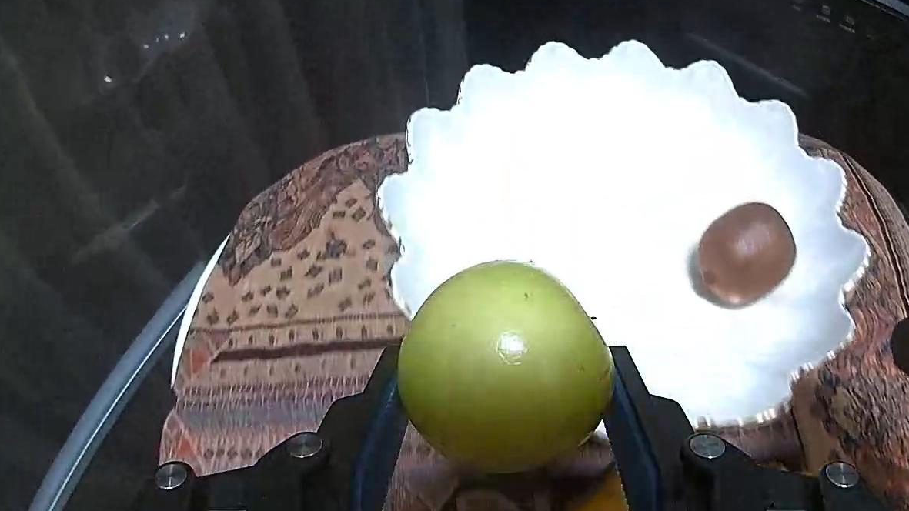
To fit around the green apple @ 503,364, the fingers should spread 46 mm.
